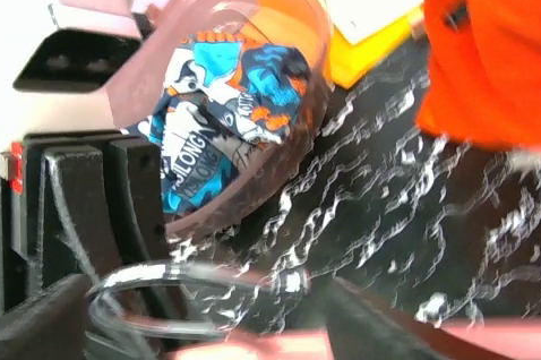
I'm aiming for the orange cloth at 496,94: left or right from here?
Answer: Looks like right.
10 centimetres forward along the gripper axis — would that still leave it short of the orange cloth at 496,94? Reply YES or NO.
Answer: YES
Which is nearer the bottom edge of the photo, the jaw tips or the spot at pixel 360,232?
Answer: The jaw tips are closer to the bottom edge than the spot at pixel 360,232.
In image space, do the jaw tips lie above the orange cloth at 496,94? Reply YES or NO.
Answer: NO.
